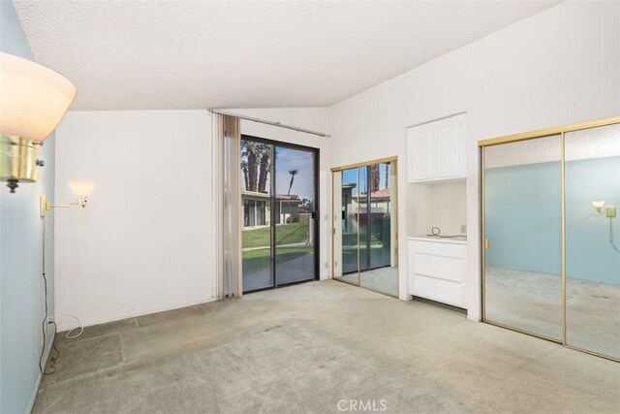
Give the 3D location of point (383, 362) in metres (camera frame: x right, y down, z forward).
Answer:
(0.59, 1.25, 2.41)

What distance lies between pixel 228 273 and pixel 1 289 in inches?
111

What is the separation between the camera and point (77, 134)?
10.4ft

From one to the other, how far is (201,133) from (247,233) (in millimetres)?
1548

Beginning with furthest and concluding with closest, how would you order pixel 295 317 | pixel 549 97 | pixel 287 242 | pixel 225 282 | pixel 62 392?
pixel 287 242 → pixel 225 282 → pixel 295 317 → pixel 549 97 → pixel 62 392

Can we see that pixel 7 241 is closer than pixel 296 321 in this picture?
Yes

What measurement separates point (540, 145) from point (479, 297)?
166 centimetres

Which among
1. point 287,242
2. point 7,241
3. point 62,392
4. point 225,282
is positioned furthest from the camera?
point 287,242

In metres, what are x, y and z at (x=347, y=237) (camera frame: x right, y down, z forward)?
(0.65, 0.52, 5.18)

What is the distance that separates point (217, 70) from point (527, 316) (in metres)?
3.84

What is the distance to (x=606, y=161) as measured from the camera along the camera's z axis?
250 centimetres

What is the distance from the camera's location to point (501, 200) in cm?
317

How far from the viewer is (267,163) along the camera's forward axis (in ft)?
15.4

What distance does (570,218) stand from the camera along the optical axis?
2.70 m

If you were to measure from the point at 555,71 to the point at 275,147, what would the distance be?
348cm

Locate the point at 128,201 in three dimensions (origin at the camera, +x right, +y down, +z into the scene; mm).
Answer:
(-2094, -67, 3436)

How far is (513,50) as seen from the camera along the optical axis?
2947mm

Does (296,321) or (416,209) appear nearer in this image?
(296,321)

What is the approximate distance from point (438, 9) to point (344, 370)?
3.03 m

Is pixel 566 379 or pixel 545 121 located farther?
pixel 545 121

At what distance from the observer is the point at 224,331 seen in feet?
10.1

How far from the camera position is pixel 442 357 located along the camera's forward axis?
2.49 meters

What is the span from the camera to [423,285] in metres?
3.90
